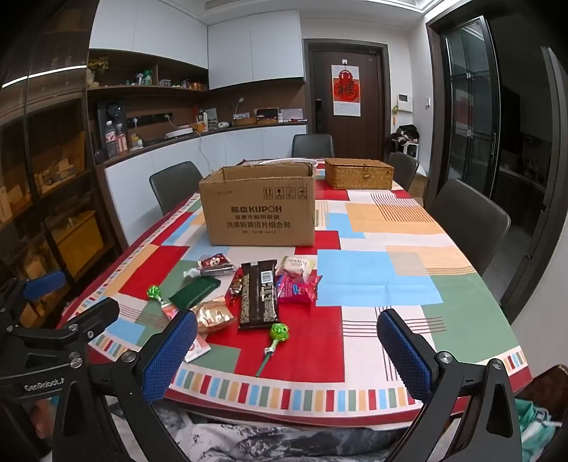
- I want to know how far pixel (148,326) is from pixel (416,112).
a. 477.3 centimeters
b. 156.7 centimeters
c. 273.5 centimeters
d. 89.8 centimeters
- c.
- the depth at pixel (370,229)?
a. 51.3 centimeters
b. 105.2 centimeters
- a.
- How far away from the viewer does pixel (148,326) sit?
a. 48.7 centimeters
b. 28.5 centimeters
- b.
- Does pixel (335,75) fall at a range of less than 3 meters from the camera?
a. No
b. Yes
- b.
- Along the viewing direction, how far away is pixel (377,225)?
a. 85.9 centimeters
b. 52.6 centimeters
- b.
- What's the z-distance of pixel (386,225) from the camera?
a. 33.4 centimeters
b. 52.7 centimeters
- b.
